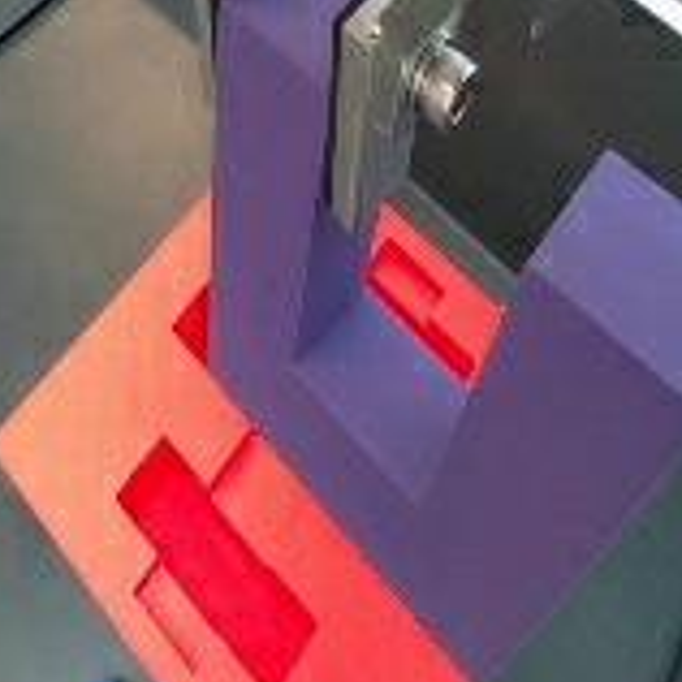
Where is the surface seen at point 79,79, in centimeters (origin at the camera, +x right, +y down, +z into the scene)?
(-19.4, -14.6, 47.4)

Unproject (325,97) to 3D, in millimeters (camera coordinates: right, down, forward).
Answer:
(-3, -34, 124)

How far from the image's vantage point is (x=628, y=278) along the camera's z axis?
11.3cm

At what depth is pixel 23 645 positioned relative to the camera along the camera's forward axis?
34.7cm

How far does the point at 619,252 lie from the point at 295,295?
72 millimetres

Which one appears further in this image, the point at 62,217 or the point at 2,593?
the point at 62,217

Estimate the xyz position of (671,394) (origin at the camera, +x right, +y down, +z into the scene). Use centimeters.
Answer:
(4.9, 0.6, 10.6)

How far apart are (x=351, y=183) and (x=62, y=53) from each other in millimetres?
432

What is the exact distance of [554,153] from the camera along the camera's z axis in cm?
41.6

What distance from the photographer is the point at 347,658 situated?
31.9 cm

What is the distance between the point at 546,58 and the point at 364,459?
28.9 centimetres

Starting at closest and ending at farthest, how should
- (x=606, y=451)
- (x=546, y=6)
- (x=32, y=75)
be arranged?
(x=606, y=451) → (x=546, y=6) → (x=32, y=75)

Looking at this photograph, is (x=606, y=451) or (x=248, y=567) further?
(x=248, y=567)

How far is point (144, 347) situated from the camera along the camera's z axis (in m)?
0.355

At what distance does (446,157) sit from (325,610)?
0.242 metres

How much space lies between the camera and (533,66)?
40.1 cm

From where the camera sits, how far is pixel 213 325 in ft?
0.628

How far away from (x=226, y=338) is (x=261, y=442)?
169 mm

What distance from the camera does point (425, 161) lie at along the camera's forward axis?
46.8 centimetres

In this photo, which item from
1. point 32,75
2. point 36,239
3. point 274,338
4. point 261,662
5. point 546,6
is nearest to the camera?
point 274,338

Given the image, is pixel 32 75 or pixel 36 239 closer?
pixel 36 239

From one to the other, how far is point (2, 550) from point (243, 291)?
0.265 m

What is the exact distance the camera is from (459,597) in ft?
0.564
